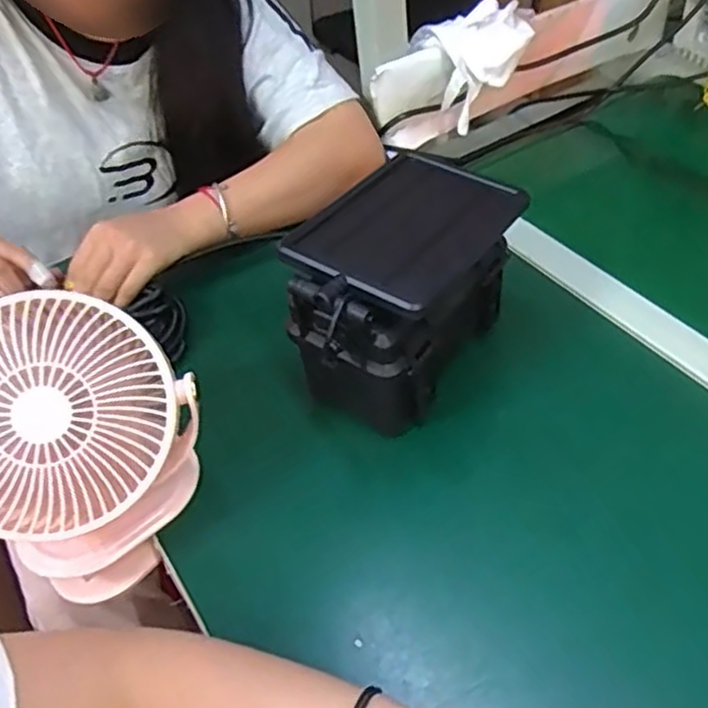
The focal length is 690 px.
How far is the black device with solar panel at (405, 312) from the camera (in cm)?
53.5
